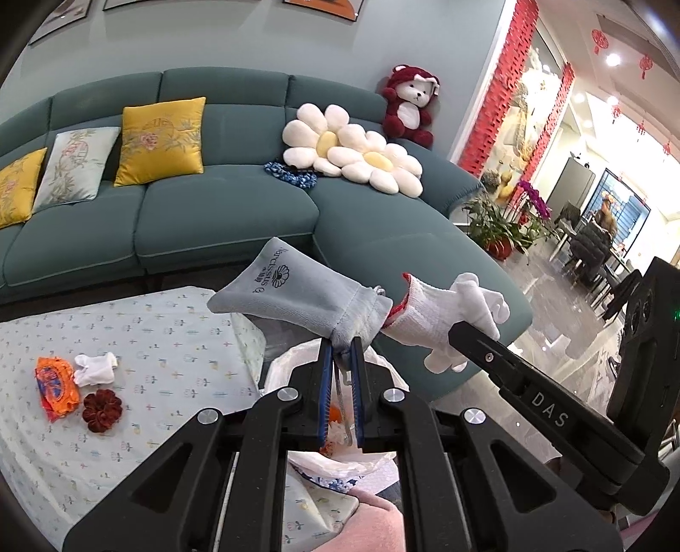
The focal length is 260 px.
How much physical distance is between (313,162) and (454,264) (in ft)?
2.83

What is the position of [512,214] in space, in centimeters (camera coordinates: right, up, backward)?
(172.4, 61.8, -216.8)

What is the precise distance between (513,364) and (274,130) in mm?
1449

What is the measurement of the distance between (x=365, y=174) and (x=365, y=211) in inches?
12.88

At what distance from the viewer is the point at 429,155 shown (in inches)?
58.07

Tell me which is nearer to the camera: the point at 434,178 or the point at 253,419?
the point at 253,419

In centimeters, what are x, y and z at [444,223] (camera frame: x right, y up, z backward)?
(49.8, 24.9, -117.3)

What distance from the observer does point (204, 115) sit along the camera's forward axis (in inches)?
38.67

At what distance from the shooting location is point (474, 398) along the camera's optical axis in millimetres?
987

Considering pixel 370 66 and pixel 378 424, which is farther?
pixel 370 66

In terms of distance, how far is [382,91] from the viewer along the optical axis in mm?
1457

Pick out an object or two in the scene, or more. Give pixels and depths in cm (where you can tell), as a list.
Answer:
- white-lined bin (289,364)
- grey pouch (297,292): 14.3 cm

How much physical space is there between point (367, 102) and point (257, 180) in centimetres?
98.5

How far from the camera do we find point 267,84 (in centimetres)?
109.9

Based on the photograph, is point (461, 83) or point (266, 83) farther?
point (461, 83)

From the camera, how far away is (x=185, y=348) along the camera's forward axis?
402 mm

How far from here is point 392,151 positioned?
1.38 metres

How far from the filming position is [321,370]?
0.311ft
